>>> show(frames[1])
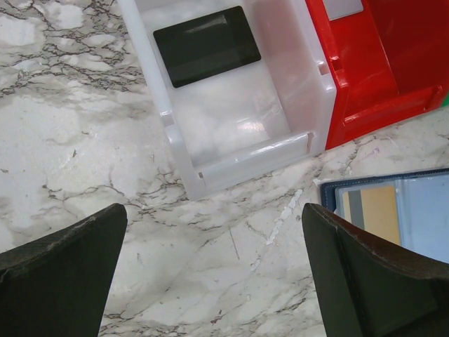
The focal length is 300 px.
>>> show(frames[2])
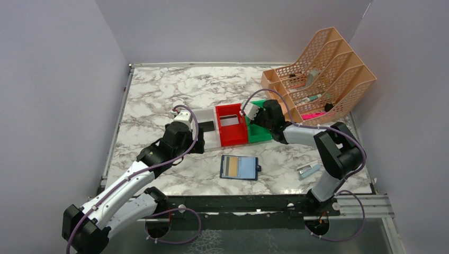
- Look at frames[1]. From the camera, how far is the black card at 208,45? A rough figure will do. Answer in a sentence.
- Relative to the camera, the black card at 208,45 sits at a depth of 27 cm.
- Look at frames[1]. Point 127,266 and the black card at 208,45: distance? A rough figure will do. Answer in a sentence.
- The real-world distance between point 127,266 and the black card at 208,45 is approximately 20 cm.
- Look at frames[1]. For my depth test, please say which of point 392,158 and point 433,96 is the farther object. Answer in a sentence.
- Out of point 392,158 and point 433,96, the one further from the camera is point 392,158.
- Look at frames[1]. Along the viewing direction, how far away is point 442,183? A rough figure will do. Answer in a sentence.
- Point 442,183 appears at a camera distance of 29 cm.
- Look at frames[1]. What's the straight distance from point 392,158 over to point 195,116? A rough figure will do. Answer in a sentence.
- Point 392,158 and point 195,116 are 20 cm apart.
